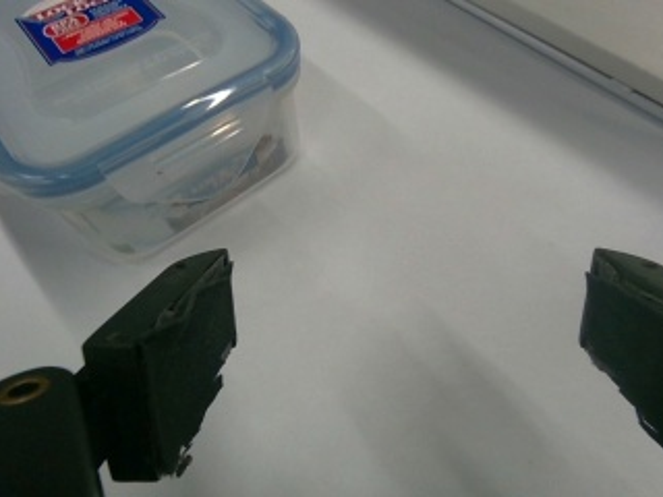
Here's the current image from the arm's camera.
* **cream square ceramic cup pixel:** Not in this picture
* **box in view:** True
